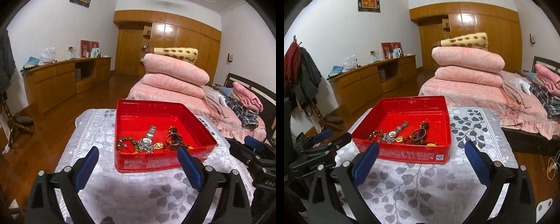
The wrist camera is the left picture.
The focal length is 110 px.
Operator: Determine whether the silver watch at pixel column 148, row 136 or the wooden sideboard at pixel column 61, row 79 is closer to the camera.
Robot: The silver watch is closest.
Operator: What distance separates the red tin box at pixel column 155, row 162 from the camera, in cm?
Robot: The red tin box at pixel column 155, row 162 sits about 18.6 centimeters away.
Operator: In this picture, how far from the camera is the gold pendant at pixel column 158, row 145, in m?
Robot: I'd say 0.274 meters.
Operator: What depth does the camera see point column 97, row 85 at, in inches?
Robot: 85.0 inches, roughly.
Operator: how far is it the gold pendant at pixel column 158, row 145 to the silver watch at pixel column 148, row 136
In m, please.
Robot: Straight line: 0.041 meters.
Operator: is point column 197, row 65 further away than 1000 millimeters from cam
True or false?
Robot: true
